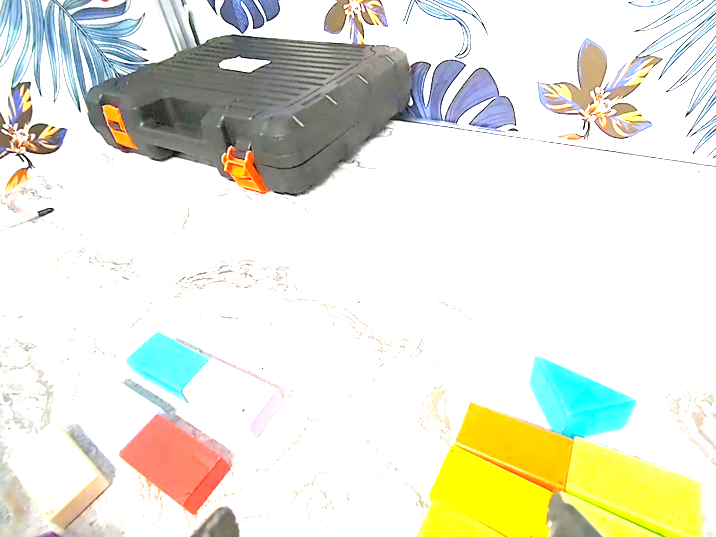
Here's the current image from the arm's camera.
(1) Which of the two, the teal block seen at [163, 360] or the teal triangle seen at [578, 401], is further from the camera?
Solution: teal block
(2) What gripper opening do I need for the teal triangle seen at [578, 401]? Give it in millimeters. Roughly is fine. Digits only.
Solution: 34
